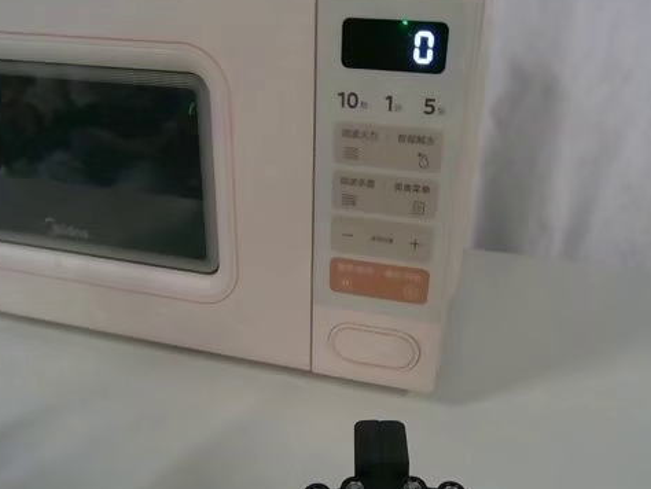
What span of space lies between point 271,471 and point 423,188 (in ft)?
0.574

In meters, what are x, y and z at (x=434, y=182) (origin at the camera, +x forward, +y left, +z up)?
(0.284, -0.058, 0.033)

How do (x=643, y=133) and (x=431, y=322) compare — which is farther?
(x=643, y=133)

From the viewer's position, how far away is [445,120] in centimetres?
27.1

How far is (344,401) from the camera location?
0.350 meters

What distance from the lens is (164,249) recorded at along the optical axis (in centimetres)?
35.8

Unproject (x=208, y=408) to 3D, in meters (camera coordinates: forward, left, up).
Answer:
(0.341, 0.073, -0.103)

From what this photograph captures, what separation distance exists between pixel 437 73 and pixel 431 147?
37 millimetres

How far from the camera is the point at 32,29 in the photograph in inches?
12.28

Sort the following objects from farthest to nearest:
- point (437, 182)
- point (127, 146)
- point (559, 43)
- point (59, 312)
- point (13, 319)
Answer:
point (559, 43)
point (13, 319)
point (59, 312)
point (127, 146)
point (437, 182)

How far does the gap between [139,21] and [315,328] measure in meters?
0.202

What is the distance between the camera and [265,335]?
0.356 m

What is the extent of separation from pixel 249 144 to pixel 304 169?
34 mm

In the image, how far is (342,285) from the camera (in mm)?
323

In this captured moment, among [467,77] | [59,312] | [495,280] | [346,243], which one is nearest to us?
[467,77]

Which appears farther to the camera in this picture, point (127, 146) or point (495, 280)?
point (495, 280)

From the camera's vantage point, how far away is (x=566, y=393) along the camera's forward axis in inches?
14.25

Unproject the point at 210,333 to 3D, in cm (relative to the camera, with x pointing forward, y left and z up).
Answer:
(36.7, 7.7, -6.0)

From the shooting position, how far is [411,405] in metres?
0.347

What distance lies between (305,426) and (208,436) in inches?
2.27

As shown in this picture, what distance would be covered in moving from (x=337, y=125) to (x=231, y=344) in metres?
0.167

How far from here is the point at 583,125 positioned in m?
0.580
